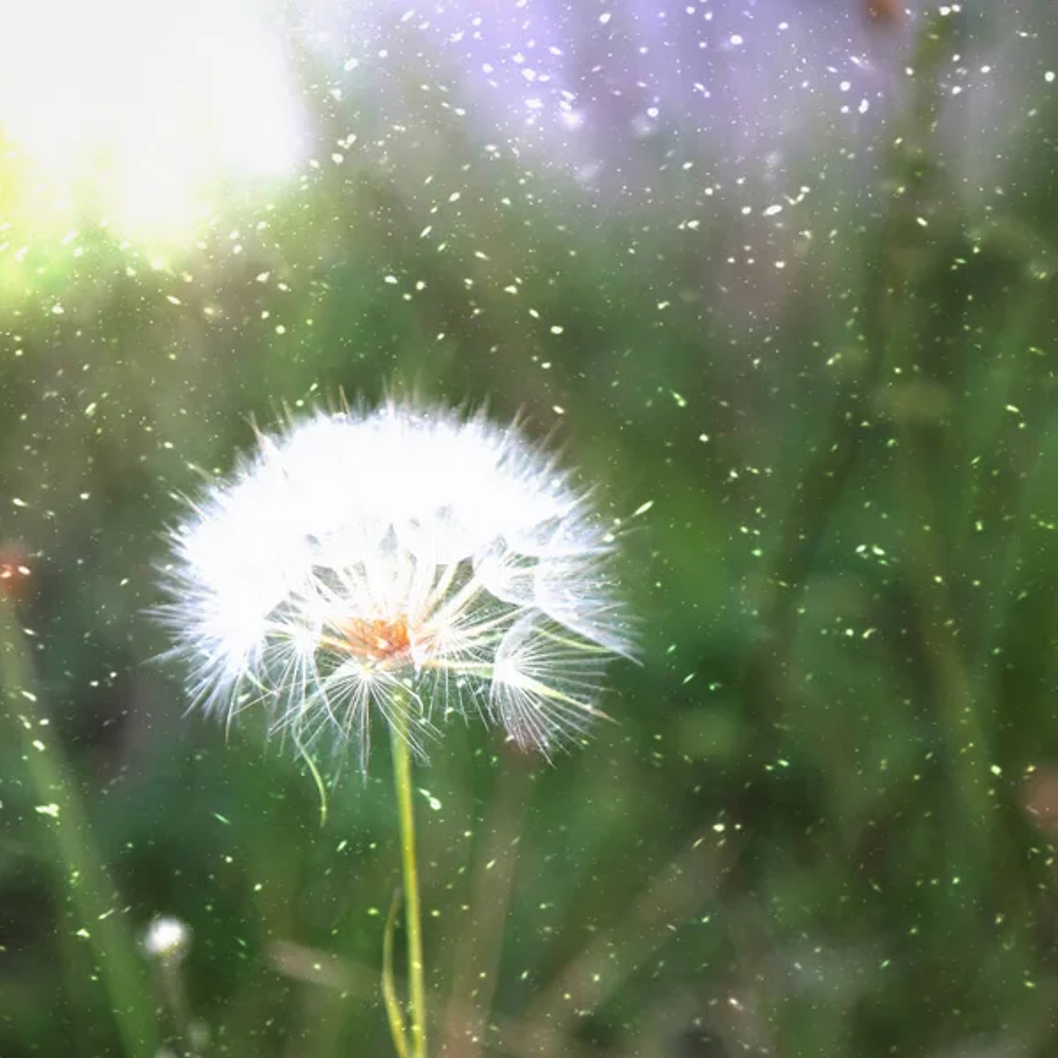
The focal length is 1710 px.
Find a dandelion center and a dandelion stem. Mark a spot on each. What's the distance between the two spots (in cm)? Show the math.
Dandelion center: at (374, 640), depth ≈ 16.9 cm
Dandelion stem: at (411, 886), depth ≈ 17.4 cm
Difference across the image ≈ 2.6 cm
Depth difference = 17.4 - 16.9 = 0.5 cm
Total distance = √(difference across the image² + depth difference²) = √(2.6² + 0.5²) = 2.6 cm
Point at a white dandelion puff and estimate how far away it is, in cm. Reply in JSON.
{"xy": [395, 581], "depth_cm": 17.0}
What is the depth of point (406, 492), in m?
0.17
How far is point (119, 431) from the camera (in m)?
0.17
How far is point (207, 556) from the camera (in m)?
0.17
